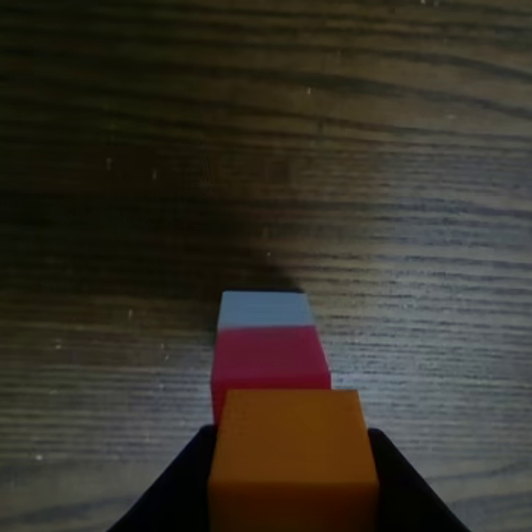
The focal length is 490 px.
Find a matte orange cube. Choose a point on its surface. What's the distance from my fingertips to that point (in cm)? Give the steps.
Where the fingertips would meet: at (288, 456), depth ≈ 9.7 cm
Matte orange cube: at (294, 473), depth ≈ 7.7 cm
Ahead = object depth - fingertip depth = 7.7 - 9.7 = -2.0 cm
Right of the fingertips ≈ 0.1 cm
Down from the fingertips ≈ -0.5 cm
Distance = √(ahead² + right² + down²) = √((-2.0)² + 0.1² + (-0.5)²) = 2.1 cm
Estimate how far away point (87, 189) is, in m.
0.141
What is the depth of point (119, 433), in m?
0.162
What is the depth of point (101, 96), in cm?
13.5
